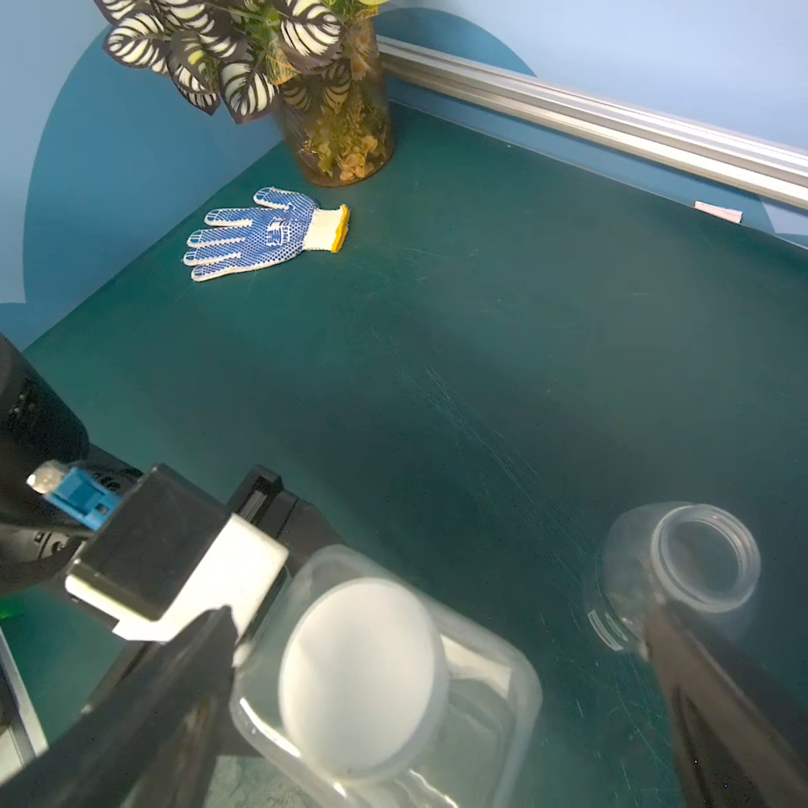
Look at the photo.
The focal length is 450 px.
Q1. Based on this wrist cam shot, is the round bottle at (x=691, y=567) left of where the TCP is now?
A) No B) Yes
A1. A

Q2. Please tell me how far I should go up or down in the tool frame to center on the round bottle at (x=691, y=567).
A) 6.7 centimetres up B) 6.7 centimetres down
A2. B

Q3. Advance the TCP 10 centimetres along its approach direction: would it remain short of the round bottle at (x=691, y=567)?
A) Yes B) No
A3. B

